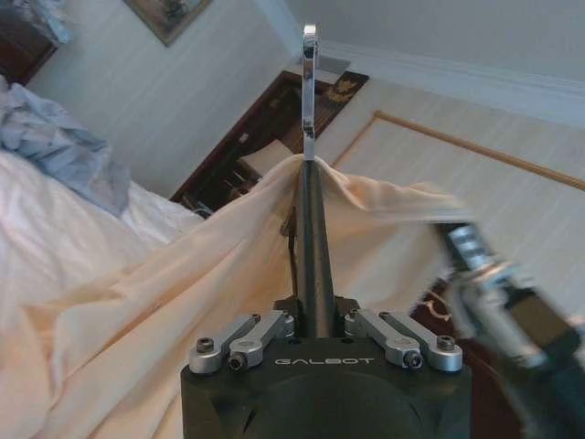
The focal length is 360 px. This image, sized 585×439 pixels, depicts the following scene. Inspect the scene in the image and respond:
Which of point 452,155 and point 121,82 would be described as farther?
point 121,82

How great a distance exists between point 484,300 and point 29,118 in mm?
1040

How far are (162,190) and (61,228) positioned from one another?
3.086 m

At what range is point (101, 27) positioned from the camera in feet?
8.988

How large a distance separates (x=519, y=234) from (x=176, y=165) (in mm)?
2971

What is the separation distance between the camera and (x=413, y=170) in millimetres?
2270

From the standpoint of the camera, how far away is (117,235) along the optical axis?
83.3 centimetres

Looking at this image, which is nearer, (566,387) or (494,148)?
(566,387)

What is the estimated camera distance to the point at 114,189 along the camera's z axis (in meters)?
1.040

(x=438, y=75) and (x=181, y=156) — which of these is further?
(x=181, y=156)

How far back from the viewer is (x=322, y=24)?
323.0 cm

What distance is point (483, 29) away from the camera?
6.796ft

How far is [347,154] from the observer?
264.7 cm

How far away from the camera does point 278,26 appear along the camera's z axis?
350.6 centimetres

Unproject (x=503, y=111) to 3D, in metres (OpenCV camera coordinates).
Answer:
(1.244, -0.677, 2.137)

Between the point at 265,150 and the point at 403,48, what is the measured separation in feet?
4.323

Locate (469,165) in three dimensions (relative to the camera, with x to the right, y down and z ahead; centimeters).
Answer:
(101.5, -34.5, 208.9)
